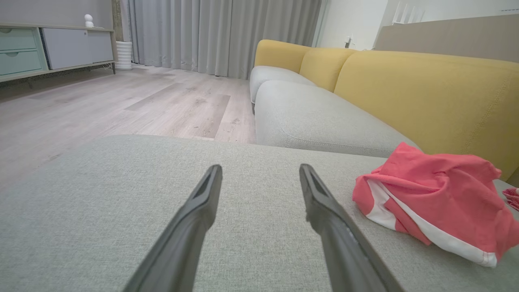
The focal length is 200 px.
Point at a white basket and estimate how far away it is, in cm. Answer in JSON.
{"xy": [123, 63], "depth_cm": 259.0}
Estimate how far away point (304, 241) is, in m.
0.22
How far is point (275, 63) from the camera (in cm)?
263.7
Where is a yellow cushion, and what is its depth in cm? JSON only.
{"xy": [444, 97], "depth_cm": 69.8}
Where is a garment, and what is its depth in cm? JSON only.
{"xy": [427, 196], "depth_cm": 21.7}
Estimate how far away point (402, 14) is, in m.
1.48
